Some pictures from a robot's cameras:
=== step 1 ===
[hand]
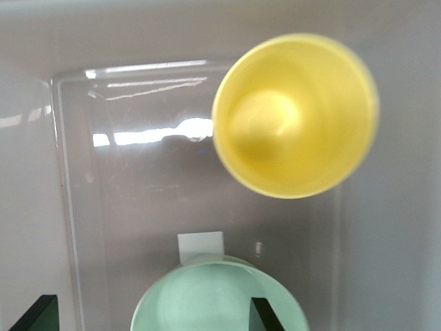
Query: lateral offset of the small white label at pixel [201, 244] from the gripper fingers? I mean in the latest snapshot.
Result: 0.030 m right
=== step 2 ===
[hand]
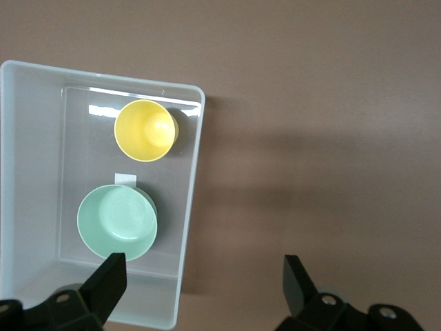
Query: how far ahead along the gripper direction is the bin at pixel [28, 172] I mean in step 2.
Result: 0.209 m
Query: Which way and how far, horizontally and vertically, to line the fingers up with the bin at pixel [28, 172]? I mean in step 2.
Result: 0.262 m left; 0.038 m up
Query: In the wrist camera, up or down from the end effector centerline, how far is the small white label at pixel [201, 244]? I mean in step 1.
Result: 0.013 m up
